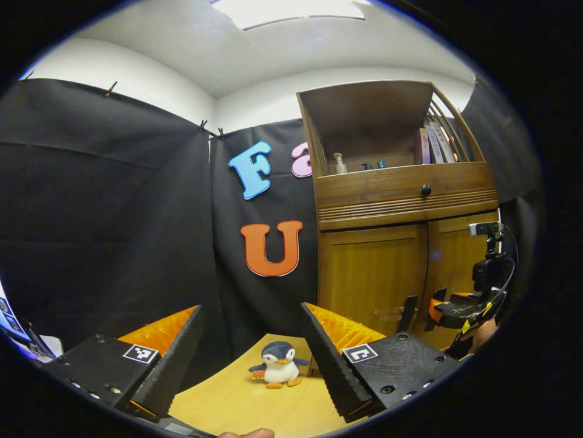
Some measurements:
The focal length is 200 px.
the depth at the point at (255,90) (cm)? Somewhere near 166.2 cm.
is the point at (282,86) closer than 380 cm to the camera yes
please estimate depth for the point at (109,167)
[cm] It's roughly 44.1 cm from the lens.
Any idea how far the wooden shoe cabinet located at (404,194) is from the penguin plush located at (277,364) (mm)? 587 mm
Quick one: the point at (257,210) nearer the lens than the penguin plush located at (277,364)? no
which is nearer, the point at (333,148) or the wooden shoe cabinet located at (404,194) The wooden shoe cabinet located at (404,194).
